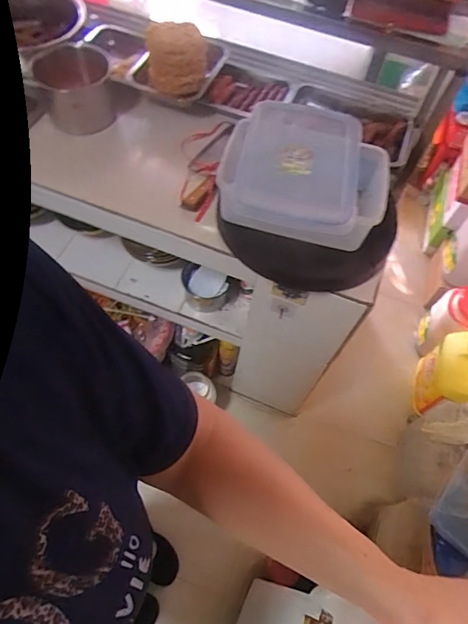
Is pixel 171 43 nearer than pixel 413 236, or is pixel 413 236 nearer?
pixel 171 43

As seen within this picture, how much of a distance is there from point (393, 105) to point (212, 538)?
1.422 meters

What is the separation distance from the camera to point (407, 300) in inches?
75.17

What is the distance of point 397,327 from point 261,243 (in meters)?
1.131

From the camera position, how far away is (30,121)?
1.038 metres

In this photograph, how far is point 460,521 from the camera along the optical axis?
84.6cm

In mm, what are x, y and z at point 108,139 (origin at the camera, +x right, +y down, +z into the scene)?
(-305, -420, 1073)

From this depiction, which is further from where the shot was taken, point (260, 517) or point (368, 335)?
point (368, 335)

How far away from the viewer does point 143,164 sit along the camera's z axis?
1.076 m

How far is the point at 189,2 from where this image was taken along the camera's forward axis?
7.583 ft

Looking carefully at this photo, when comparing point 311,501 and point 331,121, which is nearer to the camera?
point 311,501

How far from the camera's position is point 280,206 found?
793 mm

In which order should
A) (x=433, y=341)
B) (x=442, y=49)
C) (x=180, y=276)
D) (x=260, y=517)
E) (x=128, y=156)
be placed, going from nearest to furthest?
(x=260, y=517) → (x=442, y=49) → (x=128, y=156) → (x=180, y=276) → (x=433, y=341)

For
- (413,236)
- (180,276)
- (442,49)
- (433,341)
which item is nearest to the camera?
(442,49)

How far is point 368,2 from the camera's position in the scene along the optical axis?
2.482 ft

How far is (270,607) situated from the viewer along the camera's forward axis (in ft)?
4.131

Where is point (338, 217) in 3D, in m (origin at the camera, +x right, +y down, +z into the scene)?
(0.177, -0.160, 0.750)

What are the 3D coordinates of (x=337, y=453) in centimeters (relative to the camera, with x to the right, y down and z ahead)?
(36.3, 49.5, 154.9)

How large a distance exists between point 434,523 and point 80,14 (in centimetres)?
135.4

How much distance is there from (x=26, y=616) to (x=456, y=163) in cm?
225.2

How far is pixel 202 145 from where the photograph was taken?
3.478 ft

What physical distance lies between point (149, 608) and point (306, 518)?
1151 mm

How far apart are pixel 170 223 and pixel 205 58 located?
0.402 m
